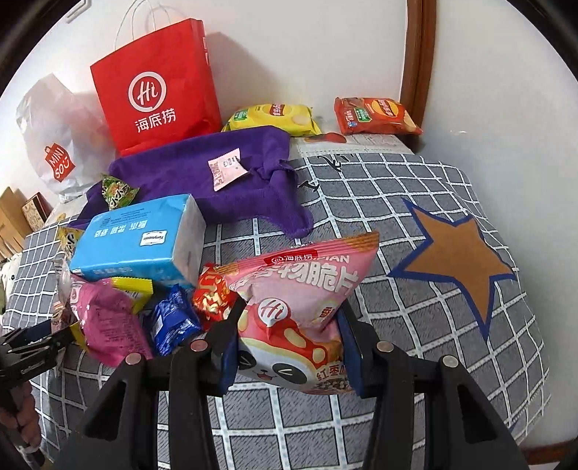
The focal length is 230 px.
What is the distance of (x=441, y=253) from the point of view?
0.208 m

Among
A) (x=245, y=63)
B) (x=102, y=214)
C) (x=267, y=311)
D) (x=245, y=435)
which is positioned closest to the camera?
(x=267, y=311)

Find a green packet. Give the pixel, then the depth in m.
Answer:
[117,192], 0.273 m

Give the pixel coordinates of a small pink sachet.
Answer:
(226, 167)

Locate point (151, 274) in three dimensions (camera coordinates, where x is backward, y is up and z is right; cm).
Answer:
(-17.2, -3.3, -12.1)

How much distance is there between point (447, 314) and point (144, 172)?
0.507m

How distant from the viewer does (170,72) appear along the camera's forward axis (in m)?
0.282

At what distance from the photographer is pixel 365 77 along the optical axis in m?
0.429

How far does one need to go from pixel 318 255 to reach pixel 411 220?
0.667 ft

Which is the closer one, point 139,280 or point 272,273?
point 272,273

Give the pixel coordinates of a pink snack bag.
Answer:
[299,310]

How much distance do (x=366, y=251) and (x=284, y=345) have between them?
53 mm

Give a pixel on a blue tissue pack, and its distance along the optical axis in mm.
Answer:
(140,238), 173 mm

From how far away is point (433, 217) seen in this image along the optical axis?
0.252m

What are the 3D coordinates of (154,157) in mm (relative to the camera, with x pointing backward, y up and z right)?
(-369, 153, -261)

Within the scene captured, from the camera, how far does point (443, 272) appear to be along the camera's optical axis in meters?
0.192

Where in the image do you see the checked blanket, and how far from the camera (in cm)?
(416, 223), 24.4 cm

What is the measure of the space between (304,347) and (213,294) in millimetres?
115

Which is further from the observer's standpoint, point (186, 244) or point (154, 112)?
point (154, 112)

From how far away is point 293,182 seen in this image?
0.276 metres

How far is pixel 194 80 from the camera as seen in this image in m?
0.304

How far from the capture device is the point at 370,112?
42.0cm
